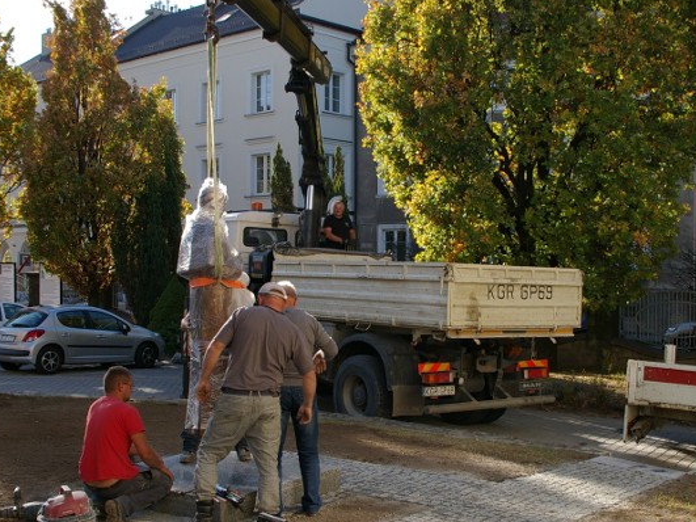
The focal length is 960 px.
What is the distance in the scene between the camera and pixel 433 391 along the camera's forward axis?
12370 millimetres

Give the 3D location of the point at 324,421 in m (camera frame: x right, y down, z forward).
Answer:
(-0.30, 2.08, 12.41)

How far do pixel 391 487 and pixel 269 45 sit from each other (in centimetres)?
2831

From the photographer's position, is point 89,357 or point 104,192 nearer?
point 89,357

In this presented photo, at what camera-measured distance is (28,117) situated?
30.2m

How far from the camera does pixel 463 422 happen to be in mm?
13727

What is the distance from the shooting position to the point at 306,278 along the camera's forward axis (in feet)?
46.1

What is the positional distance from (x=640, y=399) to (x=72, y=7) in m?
22.6

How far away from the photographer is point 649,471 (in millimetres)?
9382

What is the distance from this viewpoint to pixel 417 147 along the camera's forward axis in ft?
55.2

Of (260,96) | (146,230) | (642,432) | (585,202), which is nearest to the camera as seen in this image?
(642,432)

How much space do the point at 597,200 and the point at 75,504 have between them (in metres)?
12.5

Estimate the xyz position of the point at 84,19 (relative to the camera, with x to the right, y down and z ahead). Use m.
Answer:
(-7.67, -7.05, 28.47)

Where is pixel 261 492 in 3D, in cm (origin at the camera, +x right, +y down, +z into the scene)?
(-60, 162, 669)

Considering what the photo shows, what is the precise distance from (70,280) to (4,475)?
2061 centimetres

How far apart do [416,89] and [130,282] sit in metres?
13.1

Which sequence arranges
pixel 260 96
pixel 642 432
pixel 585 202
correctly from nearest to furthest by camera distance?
pixel 642 432 → pixel 585 202 → pixel 260 96

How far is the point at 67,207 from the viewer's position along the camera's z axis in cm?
2752

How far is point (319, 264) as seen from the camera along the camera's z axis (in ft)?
45.4

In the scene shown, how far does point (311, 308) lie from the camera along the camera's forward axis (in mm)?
13816

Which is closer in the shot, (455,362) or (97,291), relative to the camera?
(455,362)

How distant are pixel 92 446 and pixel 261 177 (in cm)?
2933

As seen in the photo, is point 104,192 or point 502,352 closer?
point 502,352
